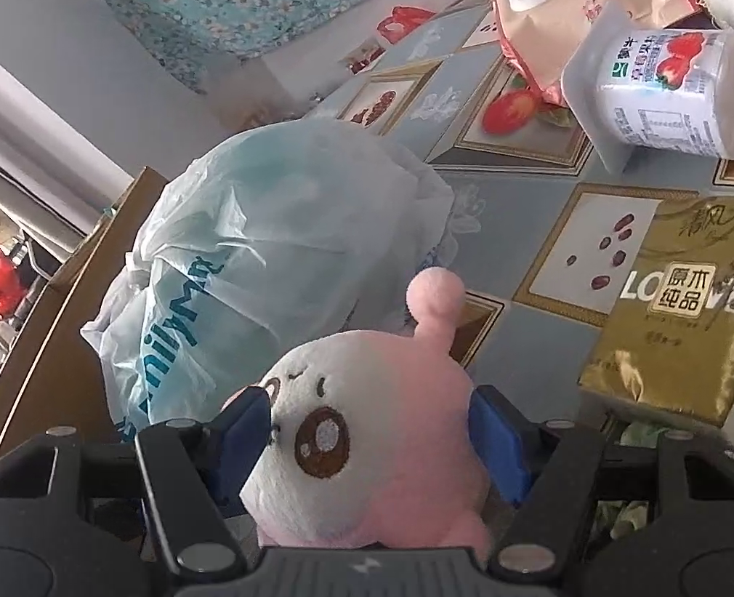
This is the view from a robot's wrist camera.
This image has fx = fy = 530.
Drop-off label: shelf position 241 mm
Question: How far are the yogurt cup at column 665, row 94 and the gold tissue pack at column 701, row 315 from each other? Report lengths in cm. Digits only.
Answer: 8.8

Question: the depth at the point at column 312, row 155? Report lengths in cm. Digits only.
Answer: 26.8

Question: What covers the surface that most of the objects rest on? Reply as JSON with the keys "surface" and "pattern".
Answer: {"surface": "tablecloth", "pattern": "blue-grey with framed fruit pictures"}

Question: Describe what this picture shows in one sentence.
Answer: A gripper's two jaws are on either side of a pink and white stuffed toy, with a tied plastic bag, a gold pack and a white cup with strawberries on its label nearby.

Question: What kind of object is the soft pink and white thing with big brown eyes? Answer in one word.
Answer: Plushie

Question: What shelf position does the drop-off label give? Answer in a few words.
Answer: 241 mm

